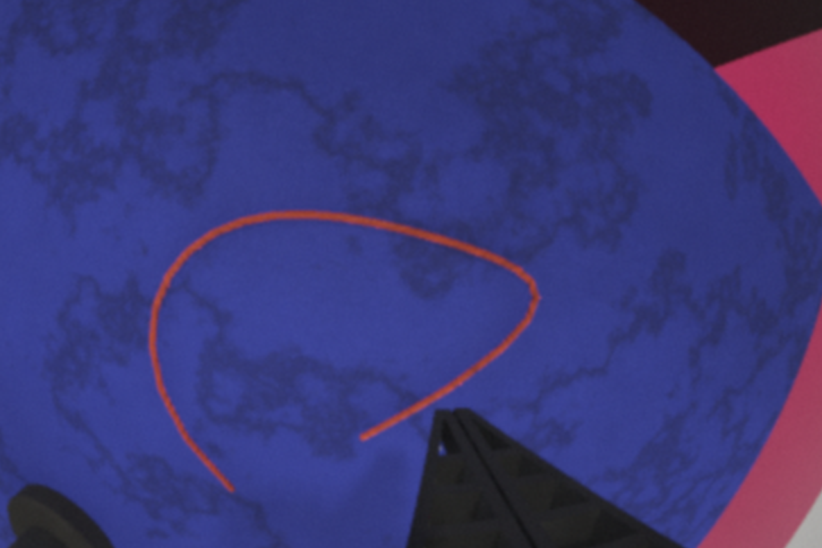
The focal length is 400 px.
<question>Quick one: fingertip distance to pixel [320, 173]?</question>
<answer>Roughly 4.2 in</answer>
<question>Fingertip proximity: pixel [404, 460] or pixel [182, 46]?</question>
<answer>Pixel [404, 460]</answer>
